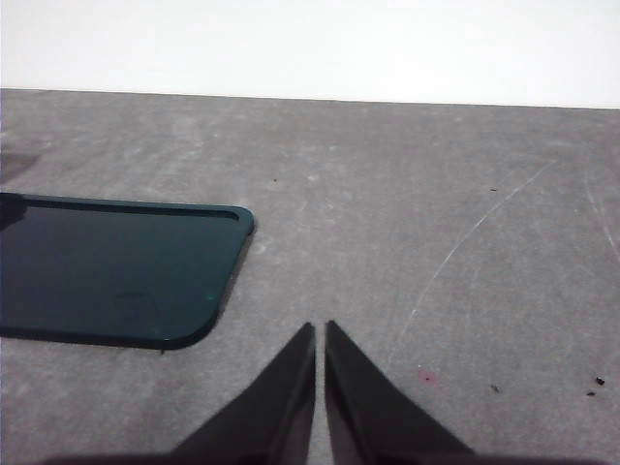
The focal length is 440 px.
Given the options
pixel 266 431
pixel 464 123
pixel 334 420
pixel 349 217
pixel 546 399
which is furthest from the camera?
pixel 464 123

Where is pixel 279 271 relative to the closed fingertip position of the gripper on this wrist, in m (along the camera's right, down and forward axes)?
(-0.030, 0.001, 0.210)

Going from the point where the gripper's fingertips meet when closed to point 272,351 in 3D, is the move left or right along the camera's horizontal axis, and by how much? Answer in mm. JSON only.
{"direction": "left", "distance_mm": 29}

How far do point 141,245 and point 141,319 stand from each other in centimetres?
8.8

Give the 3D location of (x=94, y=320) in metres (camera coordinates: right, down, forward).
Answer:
(-0.144, 0.057, 0.283)

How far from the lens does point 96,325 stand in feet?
0.914

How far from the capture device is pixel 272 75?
0.674 m

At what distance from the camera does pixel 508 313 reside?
29.7 centimetres

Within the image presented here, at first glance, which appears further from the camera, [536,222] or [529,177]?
[529,177]

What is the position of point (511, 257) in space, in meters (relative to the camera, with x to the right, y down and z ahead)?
(0.155, 0.021, 0.351)

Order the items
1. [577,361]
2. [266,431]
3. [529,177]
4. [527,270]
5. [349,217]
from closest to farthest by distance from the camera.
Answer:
[266,431], [577,361], [527,270], [349,217], [529,177]

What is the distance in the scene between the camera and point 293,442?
0.084 metres

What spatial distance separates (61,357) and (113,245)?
0.369ft

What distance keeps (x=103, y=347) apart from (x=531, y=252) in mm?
322

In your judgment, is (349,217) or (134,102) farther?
(134,102)

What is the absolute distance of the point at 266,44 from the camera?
2.137ft

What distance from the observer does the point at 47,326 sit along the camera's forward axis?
27.6 cm

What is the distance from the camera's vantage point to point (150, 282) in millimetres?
316

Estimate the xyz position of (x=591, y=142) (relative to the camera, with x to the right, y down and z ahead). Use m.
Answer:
(0.344, -0.111, 0.552)

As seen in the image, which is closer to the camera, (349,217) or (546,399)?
(546,399)

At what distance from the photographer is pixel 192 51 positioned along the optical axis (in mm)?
668

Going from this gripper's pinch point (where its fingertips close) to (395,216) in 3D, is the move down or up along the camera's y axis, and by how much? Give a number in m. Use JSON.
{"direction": "up", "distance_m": 0.043}

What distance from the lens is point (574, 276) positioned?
0.331 metres

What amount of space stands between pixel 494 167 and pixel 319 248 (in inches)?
9.93

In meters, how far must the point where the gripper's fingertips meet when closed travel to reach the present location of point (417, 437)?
0.056

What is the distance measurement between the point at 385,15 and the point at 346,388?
635 millimetres

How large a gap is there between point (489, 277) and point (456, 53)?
0.428 meters
